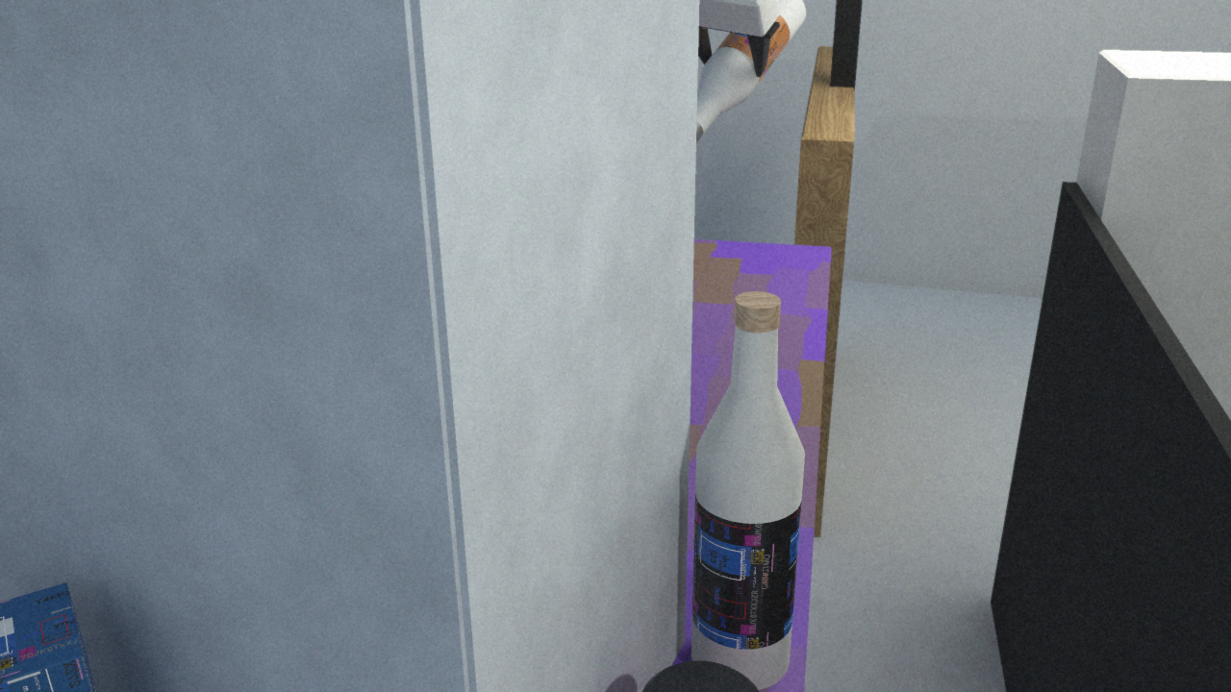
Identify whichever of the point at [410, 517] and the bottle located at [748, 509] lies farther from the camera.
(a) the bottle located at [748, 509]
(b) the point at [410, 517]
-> (a) the bottle located at [748, 509]
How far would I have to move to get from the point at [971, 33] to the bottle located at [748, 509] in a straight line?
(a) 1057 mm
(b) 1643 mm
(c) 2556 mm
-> (c) 2556 mm
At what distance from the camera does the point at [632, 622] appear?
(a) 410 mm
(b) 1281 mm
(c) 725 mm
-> (c) 725 mm
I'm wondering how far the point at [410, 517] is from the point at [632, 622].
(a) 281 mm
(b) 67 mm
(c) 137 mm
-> (a) 281 mm
